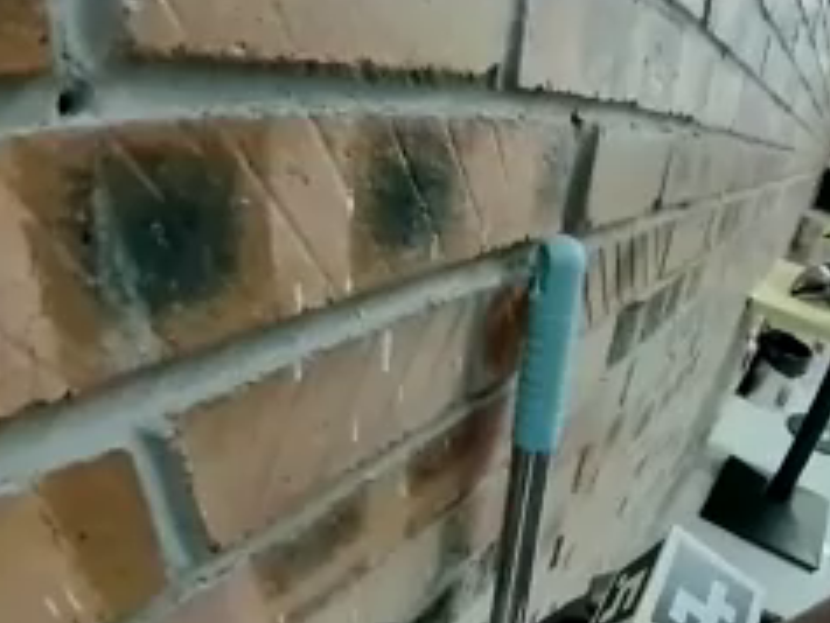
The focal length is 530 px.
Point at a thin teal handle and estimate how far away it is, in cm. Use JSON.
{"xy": [562, 264], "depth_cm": 21.5}
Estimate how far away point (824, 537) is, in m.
1.54
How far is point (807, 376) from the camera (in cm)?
217.7
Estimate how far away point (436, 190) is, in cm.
15.4
